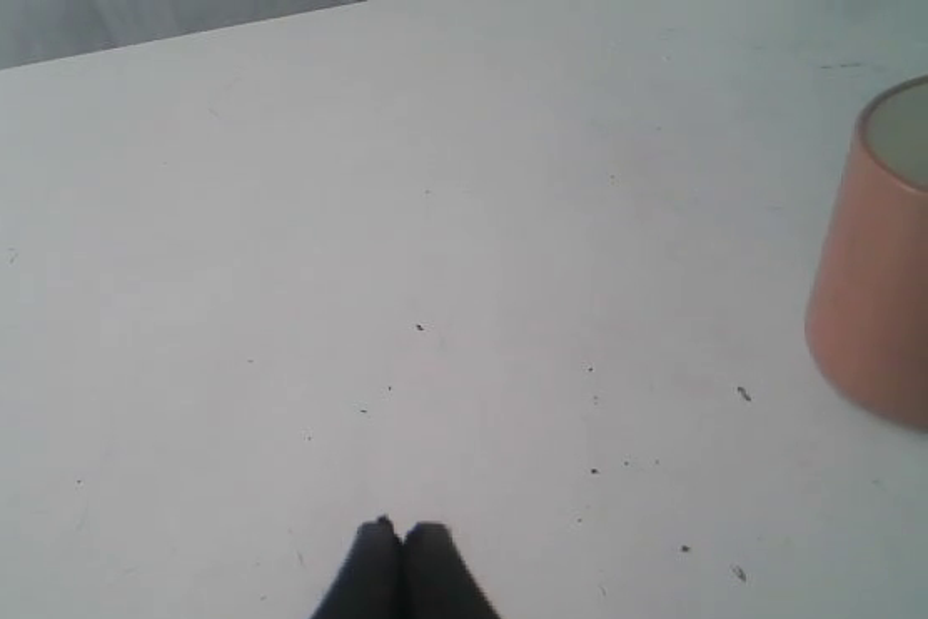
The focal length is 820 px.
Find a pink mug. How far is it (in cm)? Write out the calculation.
Pixel: (877, 307)
Endpoints: (867, 107), (867, 409)
Size in the image = 409 - 107 = 302 px
Real size ≈ 9.7 cm
Distance = focal length × real size / size in the image = 820 × 9.7 / 302 = 26.3 cm
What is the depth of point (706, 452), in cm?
27.6
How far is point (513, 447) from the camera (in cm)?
29.3
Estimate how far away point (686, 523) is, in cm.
25.8
